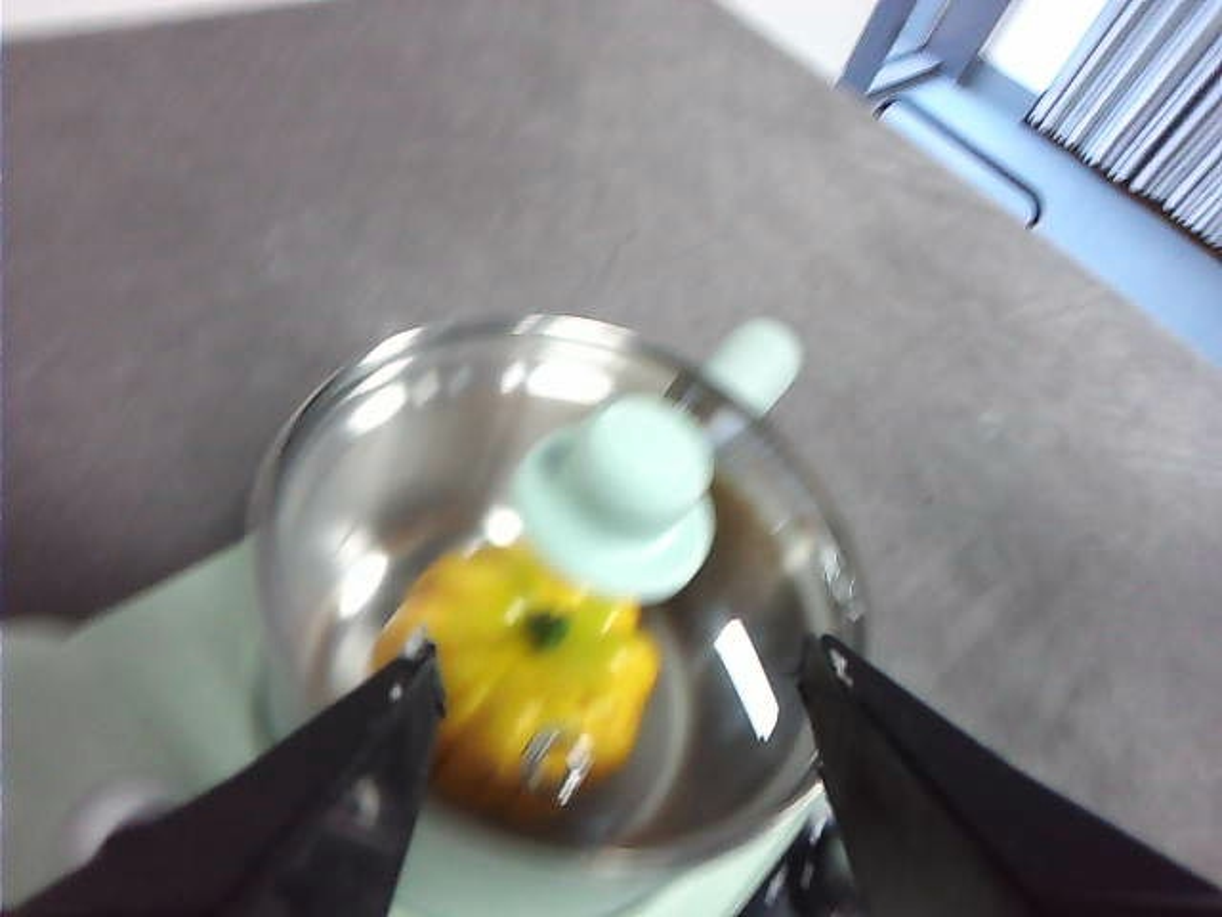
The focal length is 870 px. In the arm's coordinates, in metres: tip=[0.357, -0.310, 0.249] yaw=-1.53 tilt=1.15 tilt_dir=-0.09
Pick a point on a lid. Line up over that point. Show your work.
Lid: at (613, 493)
Going straight down, the gripper lands at: (533, 851)
Error right in the image ≈ 0.005 m
Error up in the image ≈ 0.061 m
Image right, in the arm's axes = (cos(yaw), sin(yaw)) = (cos(-1.53), sin(-1.53)) = (0.041, -0.999)
Image up, in the arm's axes = (-sin(yaw), cos(yaw)) = (0.999, 0.041)
Move = error right * image right + error up * image up = 0.005 * (0.041, -0.999) + 0.061 * (0.999, 0.041) = (0.061, -0.002) m
Target = tip + move = (0.357, -0.310) + (0.061, -0.002) = (0.418, -0.312) m
Length of the move = sqrt(0.061^2 + (-0.002)^2) = 0.061 m
Lined up to begin with (within 0.02 m)? 0.061 >= 0.02, so no
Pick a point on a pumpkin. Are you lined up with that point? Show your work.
Pumpkin: at (526, 677)
Going straight down, the gripper lands at: (533, 851)
Error right in the image ≈ 0.000 m
Error up in the image ≈ 0.058 m
Image right, in the arm's axes = (cos(yaw), sin(yaw)) = (cos(-1.53), sin(-1.53)) = (0.041, -0.999)
Image up, in the arm's axes = (-sin(yaw), cos(yaw)) = (0.999, 0.041)
Move = error right * image right + error up * image up = 0.000 * (0.041, -0.999) + 0.058 * (0.999, 0.041) = (0.058, 0.002) m
Target = tip + move = (0.357, -0.310) + (0.058, 0.002) = (0.415, -0.308) m
Length of the move = sqrt(0.058^2 + 0.002^2) = 0.058 m
Lined up (within 0.02 m)? 0.058 >= 0.02, so no
